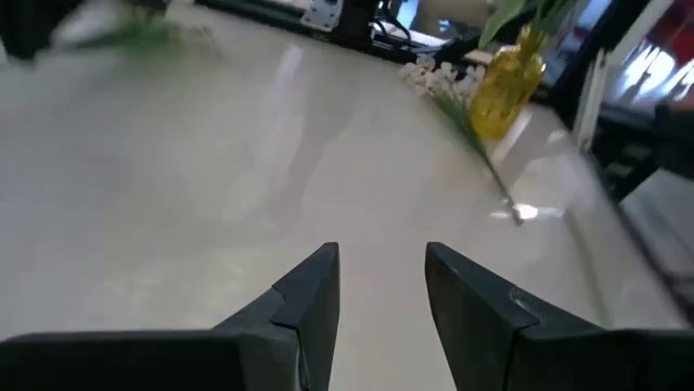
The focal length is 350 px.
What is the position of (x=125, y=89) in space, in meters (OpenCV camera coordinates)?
(-0.252, -0.122, 0.390)

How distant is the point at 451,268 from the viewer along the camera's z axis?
85 mm

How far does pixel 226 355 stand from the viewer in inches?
1.41

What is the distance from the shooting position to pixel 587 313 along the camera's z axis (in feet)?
1.053

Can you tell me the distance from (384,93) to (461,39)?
0.482 feet

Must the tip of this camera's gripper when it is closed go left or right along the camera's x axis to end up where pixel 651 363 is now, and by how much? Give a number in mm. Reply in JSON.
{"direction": "right", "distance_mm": 21}

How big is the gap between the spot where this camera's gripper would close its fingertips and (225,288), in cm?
18.0

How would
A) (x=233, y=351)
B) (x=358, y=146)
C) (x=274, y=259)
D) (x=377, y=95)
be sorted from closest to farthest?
1. (x=233, y=351)
2. (x=274, y=259)
3. (x=358, y=146)
4. (x=377, y=95)

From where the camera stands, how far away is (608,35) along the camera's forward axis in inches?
19.42

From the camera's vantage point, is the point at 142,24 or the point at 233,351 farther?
the point at 142,24

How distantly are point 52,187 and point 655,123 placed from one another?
0.841 metres

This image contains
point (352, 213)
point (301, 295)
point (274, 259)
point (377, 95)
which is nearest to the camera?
point (301, 295)

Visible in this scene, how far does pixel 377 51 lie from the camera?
57.9 centimetres

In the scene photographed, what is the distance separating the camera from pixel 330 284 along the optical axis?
0.084m

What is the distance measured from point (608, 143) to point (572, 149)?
0.131m

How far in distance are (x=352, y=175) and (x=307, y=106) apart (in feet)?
0.441

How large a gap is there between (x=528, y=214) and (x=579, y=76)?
0.283 m

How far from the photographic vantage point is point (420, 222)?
1.168 feet

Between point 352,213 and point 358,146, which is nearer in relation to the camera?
point 352,213

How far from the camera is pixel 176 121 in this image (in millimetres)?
375

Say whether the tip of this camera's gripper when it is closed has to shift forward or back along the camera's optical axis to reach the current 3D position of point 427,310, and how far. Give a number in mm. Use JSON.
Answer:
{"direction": "forward", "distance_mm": 172}

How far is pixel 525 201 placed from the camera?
425 millimetres

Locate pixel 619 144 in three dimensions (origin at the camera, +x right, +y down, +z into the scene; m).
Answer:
(0.472, -0.094, 0.609)

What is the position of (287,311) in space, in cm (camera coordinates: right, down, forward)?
(-1.2, 2.1, 6.5)

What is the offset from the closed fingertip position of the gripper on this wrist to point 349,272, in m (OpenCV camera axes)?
(-0.011, 0.041, 0.180)

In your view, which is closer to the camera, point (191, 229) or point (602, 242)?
point (191, 229)

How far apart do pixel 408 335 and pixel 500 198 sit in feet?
0.763
